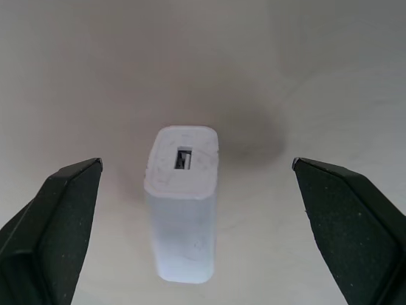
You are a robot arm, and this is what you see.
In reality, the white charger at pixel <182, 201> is 2.1 cm wide.
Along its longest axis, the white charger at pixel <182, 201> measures 6.1 cm.
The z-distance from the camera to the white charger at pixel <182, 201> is 8.8 cm.
